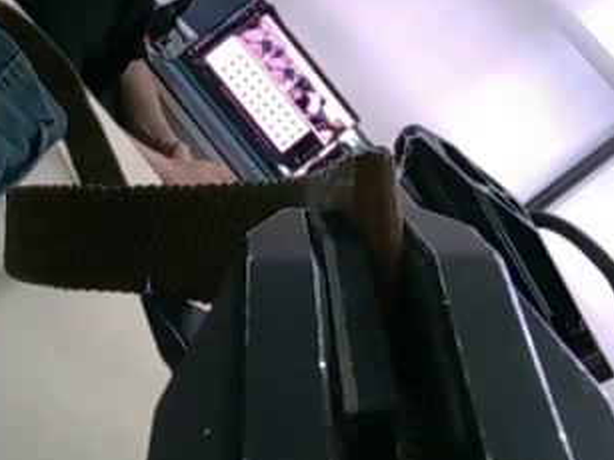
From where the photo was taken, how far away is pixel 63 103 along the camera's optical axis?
563 millimetres

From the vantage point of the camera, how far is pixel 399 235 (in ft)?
0.266

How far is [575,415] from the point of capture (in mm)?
64

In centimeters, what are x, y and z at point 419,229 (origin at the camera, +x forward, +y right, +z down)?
(8.2, 1.1, 0.0)

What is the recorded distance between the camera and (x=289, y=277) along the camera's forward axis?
71 millimetres

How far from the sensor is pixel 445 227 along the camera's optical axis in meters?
0.083

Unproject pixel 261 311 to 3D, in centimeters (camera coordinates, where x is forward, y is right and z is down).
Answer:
(6.7, -0.4, 0.7)

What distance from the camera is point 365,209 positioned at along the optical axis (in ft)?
0.267

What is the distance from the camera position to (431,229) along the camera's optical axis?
82mm

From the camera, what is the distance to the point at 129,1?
96.3 cm

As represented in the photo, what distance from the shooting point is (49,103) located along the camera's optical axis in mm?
490
